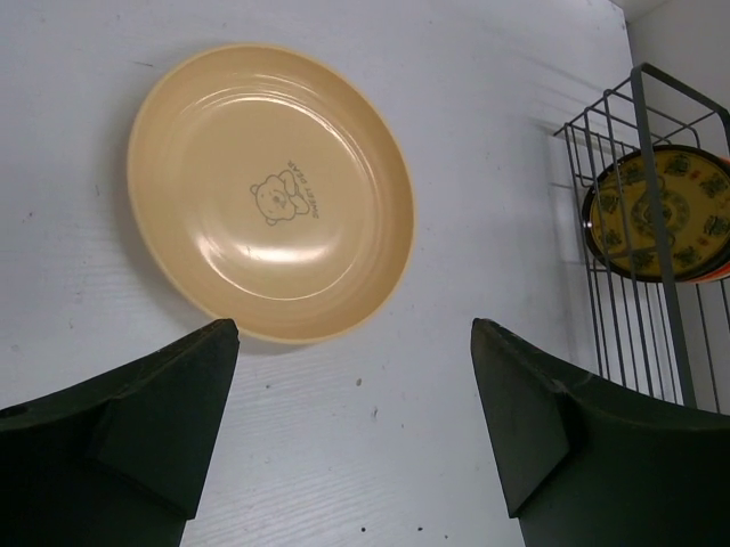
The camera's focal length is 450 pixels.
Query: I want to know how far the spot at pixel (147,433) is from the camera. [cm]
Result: Approx. 9 cm.
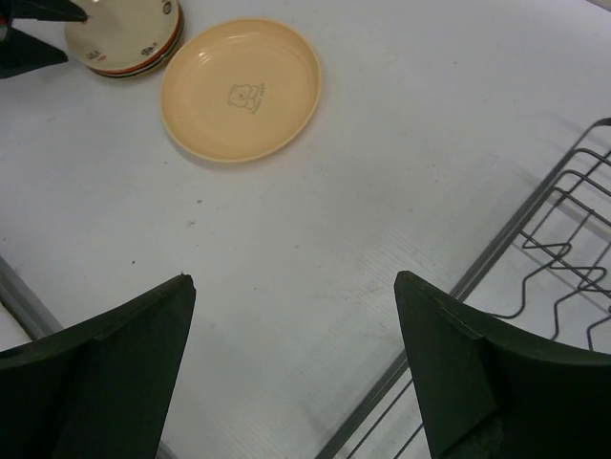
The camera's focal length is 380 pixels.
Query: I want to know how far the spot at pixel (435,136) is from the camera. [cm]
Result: Approx. 43 cm.
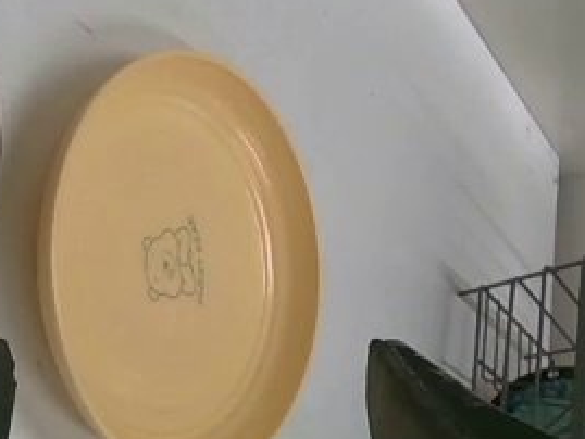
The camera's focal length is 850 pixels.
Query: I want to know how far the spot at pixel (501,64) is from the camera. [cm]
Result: Approx. 84 cm.
